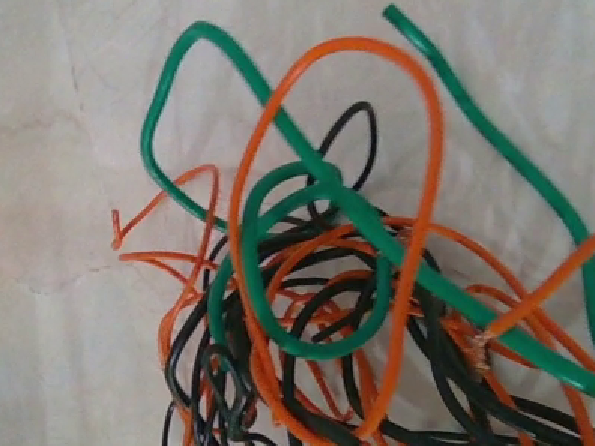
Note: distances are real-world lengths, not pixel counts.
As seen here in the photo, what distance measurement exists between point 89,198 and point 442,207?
0.422 ft

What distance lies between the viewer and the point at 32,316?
0.229 m

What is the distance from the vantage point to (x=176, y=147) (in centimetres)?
18.3

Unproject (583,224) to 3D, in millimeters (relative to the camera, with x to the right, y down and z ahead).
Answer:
(56, 1, 120)

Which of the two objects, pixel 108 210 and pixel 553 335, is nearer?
pixel 553 335

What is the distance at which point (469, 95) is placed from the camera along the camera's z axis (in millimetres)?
134

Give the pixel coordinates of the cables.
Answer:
(362, 320)

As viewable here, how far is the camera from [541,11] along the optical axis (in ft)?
0.414

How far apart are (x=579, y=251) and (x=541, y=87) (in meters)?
0.034

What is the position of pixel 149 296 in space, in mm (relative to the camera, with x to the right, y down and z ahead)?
(-49, 24, 189)

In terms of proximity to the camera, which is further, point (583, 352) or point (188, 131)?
point (188, 131)

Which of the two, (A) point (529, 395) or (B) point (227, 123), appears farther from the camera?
(B) point (227, 123)

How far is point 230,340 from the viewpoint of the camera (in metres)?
0.123

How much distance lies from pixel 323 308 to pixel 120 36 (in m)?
0.120

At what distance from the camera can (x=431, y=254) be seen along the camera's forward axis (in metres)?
0.137

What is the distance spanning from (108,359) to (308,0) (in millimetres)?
133

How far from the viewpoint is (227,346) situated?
123 mm

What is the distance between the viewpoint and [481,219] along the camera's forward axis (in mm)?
131
